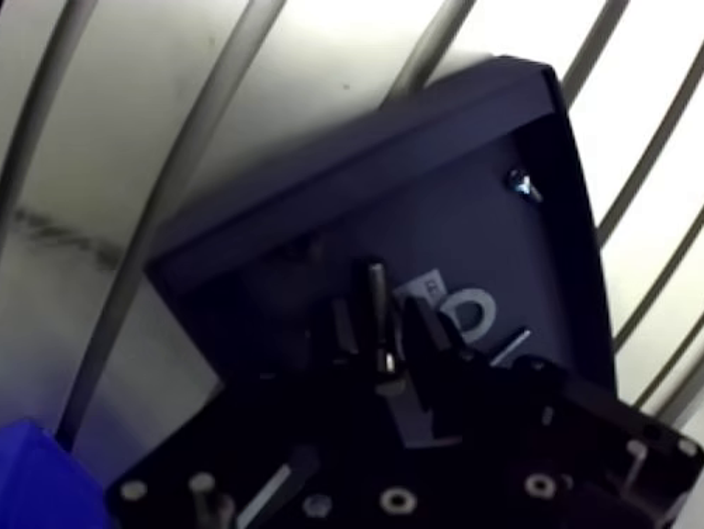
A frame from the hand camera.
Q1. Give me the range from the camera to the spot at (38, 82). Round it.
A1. around 14cm

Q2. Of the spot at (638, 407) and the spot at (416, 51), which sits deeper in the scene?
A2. the spot at (638, 407)

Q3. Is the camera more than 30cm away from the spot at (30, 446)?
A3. no

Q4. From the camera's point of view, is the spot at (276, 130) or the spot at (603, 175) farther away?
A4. the spot at (603, 175)

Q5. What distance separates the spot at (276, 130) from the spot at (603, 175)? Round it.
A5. around 12cm

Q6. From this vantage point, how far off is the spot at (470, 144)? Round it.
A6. around 14cm

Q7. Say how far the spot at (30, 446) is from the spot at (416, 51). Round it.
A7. around 20cm

